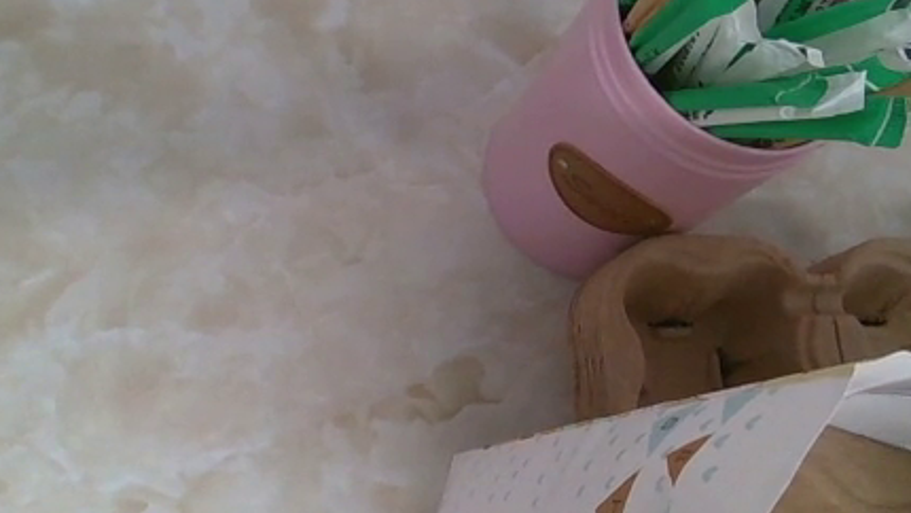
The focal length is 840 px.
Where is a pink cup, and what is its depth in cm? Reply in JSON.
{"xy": [596, 168], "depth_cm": 33.0}
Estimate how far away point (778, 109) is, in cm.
24.0
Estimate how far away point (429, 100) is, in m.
0.436
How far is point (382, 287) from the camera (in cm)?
40.0
